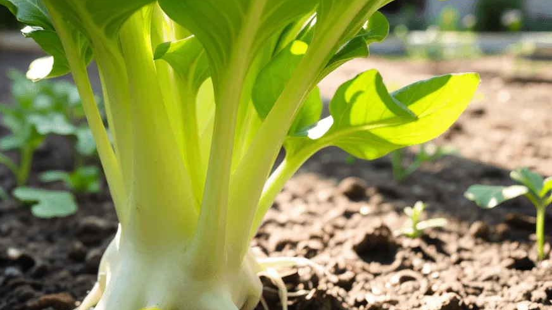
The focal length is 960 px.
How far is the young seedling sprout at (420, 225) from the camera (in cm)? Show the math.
Endpoints: (402, 234), (441, 217)
Real span ≈ 3.0 cm
Span in pixels = sqrt((441 - 402)^2 + (234 - 217)^2) = 43 px
Depth = focal length * real span / span in pixels = 960 * 3.0 / 43 = 67.0 cm
